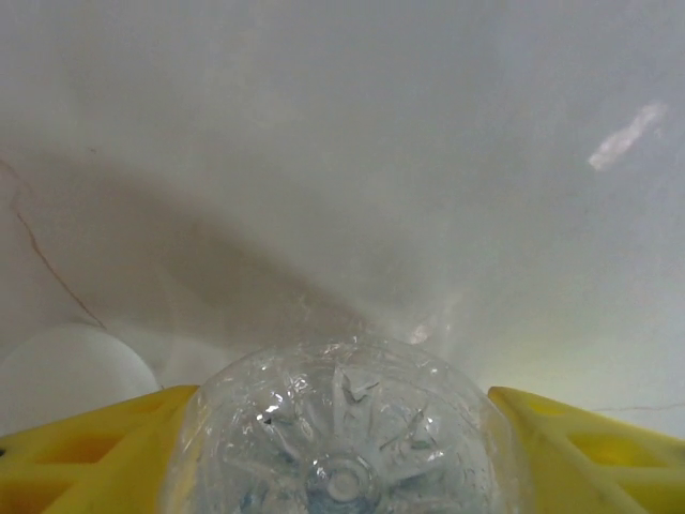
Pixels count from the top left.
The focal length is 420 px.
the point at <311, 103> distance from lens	2.9 in
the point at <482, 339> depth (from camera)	3.7 in
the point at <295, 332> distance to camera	3.9 in
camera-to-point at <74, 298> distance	4.1 in
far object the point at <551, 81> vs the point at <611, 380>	The point at <611, 380>
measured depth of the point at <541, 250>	3.2 in
